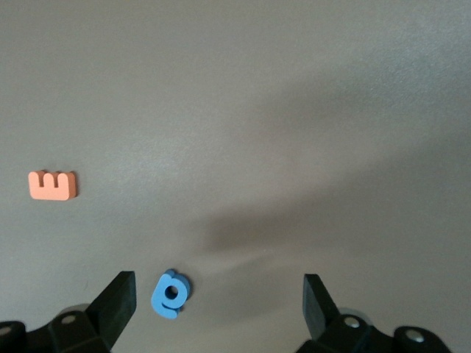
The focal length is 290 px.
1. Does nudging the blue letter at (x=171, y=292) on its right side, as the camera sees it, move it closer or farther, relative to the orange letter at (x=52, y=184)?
Closer.
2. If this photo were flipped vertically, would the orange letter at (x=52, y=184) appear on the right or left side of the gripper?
Left.
